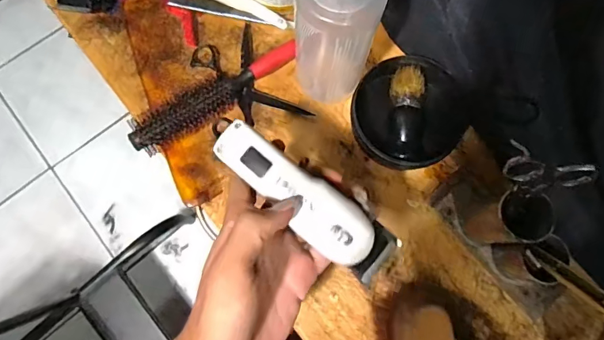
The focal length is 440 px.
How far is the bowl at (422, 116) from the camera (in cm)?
40.2
